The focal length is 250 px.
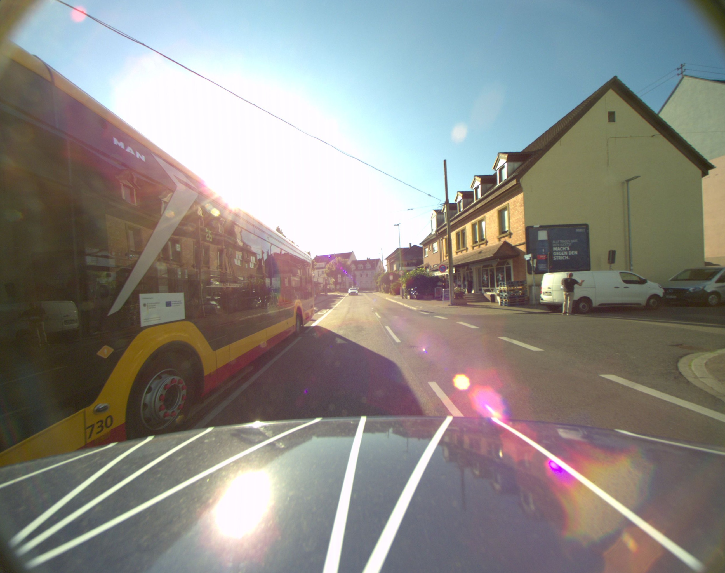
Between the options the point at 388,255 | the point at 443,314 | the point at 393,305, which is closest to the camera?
the point at 443,314

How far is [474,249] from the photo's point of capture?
21336 mm

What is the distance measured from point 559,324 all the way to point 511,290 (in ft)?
18.6

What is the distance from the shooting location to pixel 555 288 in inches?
472

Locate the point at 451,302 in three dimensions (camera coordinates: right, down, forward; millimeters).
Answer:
(6043, 887, 17688)

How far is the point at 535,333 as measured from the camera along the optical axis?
8.29m

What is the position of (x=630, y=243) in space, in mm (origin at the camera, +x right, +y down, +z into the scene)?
(15806, -2728, 15096)

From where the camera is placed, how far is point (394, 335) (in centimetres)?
862

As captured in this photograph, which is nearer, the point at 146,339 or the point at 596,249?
the point at 146,339

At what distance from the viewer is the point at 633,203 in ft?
50.2

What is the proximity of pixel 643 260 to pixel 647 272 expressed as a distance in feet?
2.44

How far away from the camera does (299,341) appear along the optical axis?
833 centimetres

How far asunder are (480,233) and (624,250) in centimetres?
841

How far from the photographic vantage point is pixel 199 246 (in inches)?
135

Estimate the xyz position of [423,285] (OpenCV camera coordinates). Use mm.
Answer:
(6749, -464, 28950)

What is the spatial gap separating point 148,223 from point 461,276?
29.1 meters

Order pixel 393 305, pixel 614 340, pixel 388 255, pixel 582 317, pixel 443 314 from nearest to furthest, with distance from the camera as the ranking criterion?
pixel 614 340, pixel 582 317, pixel 443 314, pixel 393 305, pixel 388 255

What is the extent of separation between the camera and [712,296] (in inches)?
461

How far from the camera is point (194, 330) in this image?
3149 mm

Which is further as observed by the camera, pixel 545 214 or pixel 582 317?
pixel 545 214

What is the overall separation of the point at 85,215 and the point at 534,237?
1787 centimetres

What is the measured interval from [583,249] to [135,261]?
65.1 feet

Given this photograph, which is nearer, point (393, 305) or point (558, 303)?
point (558, 303)
